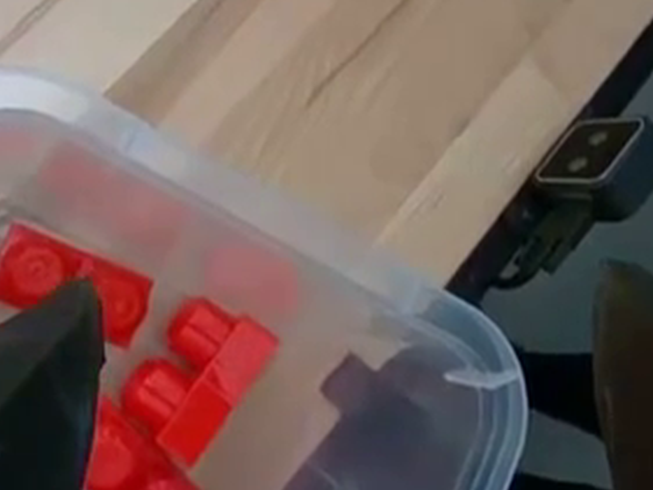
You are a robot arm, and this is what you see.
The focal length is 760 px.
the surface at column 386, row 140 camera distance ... 15.0 inches
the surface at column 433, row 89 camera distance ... 15.4 inches
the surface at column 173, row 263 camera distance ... 13.1 inches
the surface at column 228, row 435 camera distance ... 13.6 inches
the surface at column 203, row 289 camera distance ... 13.4 inches
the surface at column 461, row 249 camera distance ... 15.7 inches
